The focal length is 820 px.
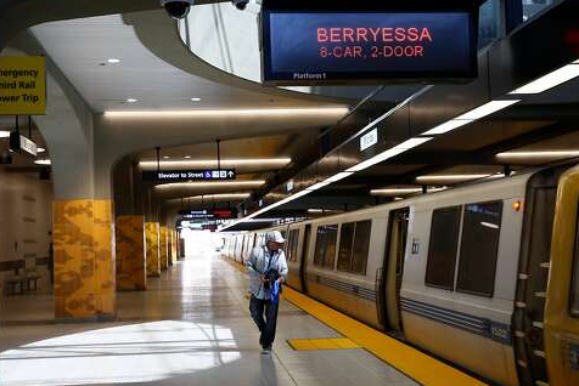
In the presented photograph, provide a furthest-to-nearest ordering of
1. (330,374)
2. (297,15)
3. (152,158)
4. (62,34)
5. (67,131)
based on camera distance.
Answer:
(152,158)
(67,131)
(62,34)
(330,374)
(297,15)

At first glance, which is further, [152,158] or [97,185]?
[152,158]

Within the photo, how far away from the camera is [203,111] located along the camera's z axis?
1718cm

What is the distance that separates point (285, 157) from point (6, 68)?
67.9 feet

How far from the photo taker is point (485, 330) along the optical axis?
307 inches

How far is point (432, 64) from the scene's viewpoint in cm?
609

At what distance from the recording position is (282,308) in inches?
665

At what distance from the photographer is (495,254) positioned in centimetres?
785

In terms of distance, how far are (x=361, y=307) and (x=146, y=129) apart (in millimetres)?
5926

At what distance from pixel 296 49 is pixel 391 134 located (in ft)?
17.0

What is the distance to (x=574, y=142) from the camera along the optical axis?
51.1 ft

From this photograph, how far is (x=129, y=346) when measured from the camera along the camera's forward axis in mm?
11792

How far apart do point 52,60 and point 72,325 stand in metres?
5.61

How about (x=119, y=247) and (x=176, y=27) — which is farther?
(x=119, y=247)

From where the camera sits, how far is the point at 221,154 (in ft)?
81.9

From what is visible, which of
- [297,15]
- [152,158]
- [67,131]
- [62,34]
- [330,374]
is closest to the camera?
[297,15]

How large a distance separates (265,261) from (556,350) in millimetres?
4678

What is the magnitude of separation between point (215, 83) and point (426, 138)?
5239 mm

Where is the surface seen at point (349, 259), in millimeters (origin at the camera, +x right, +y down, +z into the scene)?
(1182, 1301, 16136)

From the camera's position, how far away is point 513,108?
994 cm

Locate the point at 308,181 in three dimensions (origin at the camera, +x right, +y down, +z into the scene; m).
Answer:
(0.46, -0.28, 19.86)

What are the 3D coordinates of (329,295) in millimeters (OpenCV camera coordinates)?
(886, 2305, 18434)

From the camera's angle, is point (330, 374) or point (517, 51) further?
point (330, 374)
